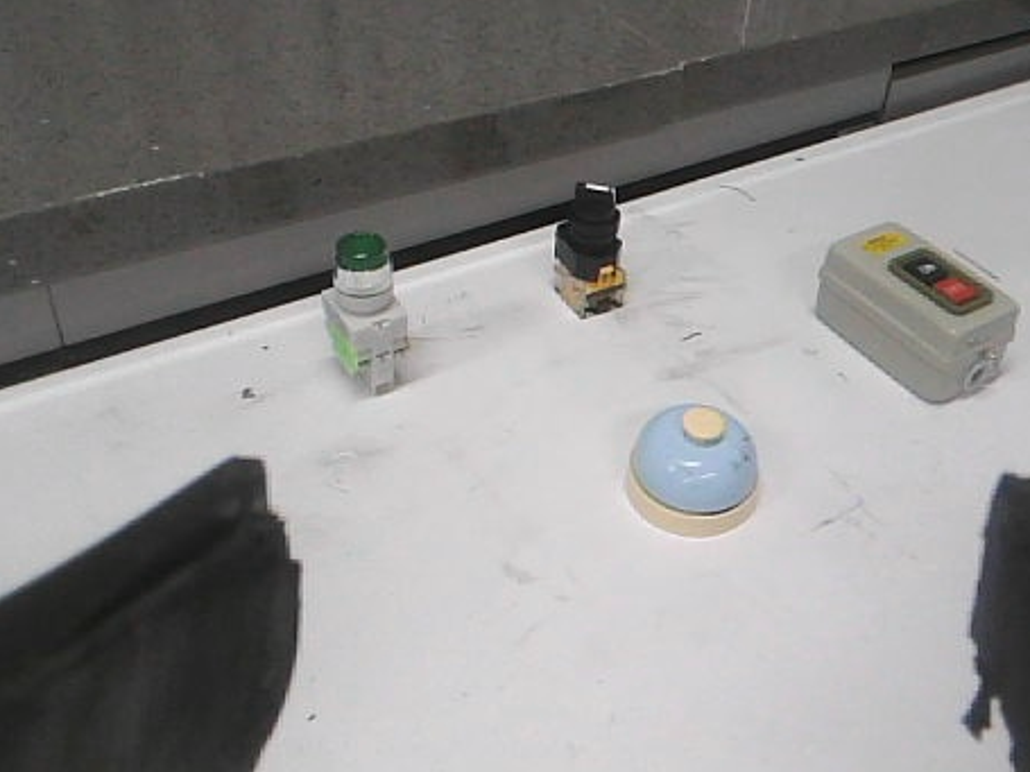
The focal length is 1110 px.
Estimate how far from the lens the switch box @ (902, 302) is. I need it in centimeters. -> 58.6 cm
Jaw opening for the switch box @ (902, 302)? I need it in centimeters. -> 6.9 cm
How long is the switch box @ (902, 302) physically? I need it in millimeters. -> 110 mm
